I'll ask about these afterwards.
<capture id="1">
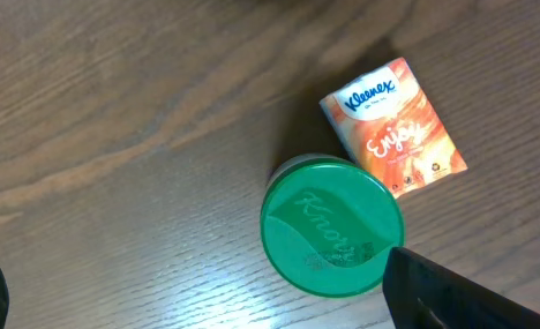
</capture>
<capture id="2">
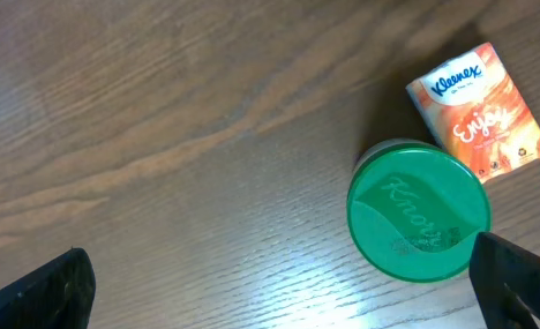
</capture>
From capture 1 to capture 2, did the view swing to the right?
no

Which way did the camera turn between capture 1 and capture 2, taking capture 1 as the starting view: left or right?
left

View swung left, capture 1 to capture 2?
yes

